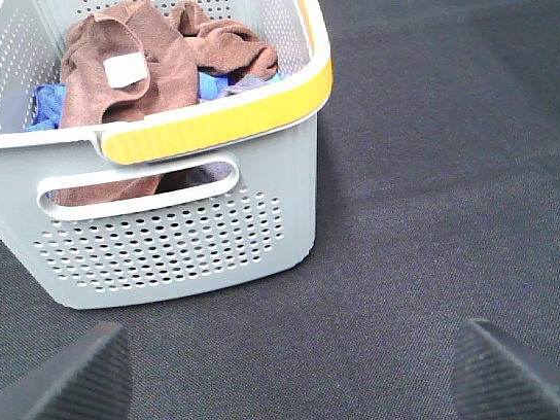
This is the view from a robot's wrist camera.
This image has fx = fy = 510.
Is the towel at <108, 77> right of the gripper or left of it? left
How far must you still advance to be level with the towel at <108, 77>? ~15.0 in
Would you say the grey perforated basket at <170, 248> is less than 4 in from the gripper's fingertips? no
